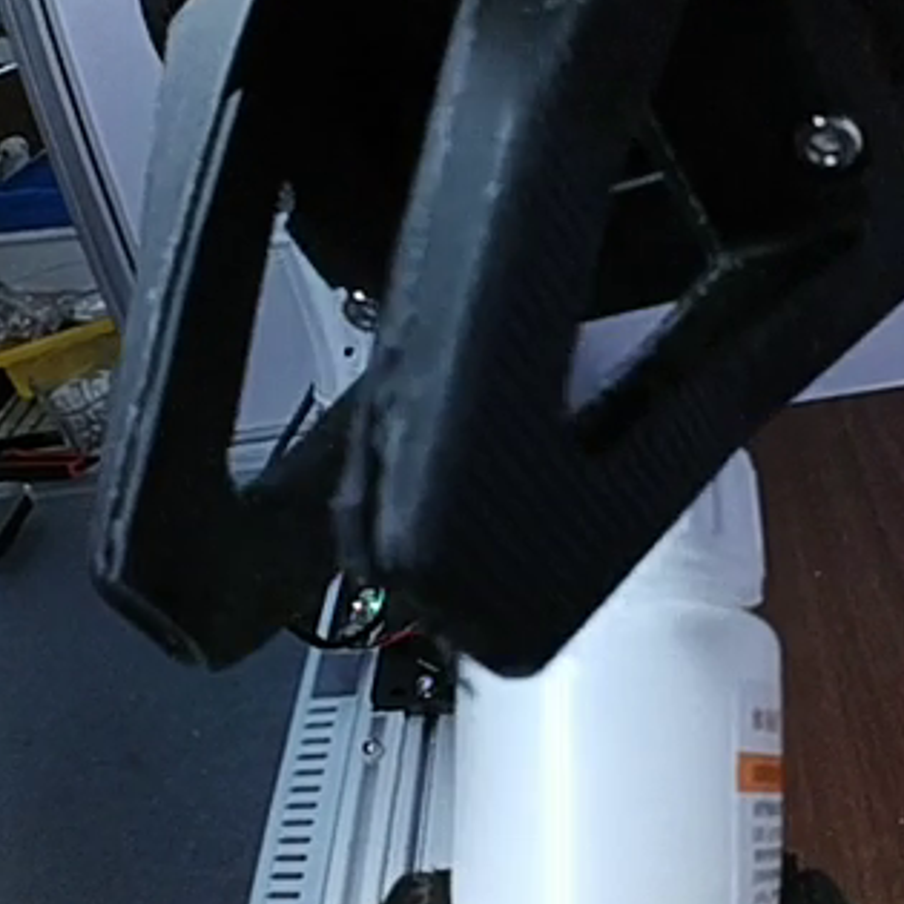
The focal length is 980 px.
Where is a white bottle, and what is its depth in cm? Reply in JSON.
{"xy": [621, 773], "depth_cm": 7.7}
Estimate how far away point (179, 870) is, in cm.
43.6
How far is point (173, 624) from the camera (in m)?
0.079
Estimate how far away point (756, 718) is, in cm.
8.3
